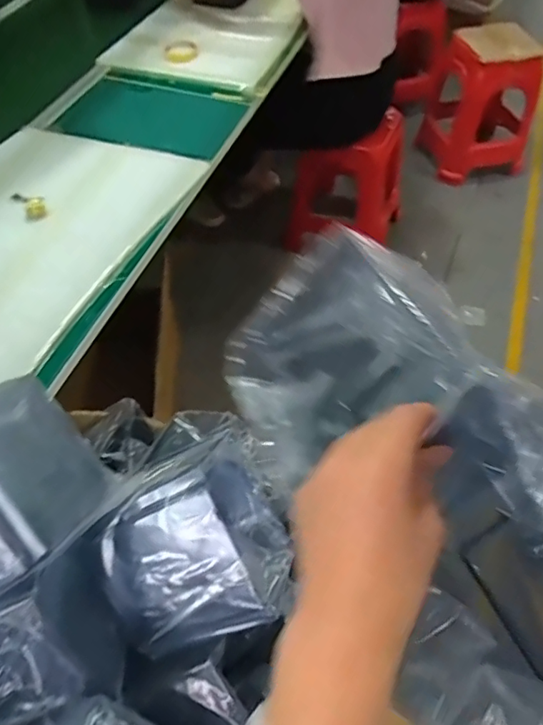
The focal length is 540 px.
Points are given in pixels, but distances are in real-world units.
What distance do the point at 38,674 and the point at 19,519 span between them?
0.433 feet

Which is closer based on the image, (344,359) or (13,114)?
(344,359)

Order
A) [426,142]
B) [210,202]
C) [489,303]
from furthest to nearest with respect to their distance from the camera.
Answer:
[426,142], [210,202], [489,303]

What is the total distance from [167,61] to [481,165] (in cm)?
142.3

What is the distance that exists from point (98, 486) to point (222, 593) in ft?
0.51

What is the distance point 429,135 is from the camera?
8.082ft

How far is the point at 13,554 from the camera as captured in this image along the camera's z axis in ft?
1.34

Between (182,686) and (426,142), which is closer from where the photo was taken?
(182,686)

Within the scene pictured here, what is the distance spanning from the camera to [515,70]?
2.07 metres

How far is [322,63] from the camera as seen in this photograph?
1.59m

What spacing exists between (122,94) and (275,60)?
1.403ft

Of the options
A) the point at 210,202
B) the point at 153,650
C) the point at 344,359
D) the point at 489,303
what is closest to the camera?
the point at 344,359

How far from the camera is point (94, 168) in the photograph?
1.12m

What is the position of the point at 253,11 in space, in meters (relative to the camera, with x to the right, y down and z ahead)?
(-0.056, -1.069, 1.651)

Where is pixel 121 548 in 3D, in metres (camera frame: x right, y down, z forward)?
(-0.138, 0.170, 0.498)

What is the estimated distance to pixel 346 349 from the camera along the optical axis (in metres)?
0.46

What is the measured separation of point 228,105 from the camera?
1319mm

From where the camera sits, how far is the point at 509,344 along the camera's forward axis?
6.054 feet

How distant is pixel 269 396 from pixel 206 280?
6.736ft

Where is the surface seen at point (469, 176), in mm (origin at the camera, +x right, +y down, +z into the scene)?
(869, -819, 2382)

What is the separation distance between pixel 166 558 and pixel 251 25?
5.123 ft

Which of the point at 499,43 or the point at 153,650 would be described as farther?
the point at 499,43

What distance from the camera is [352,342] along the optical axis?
45.4cm
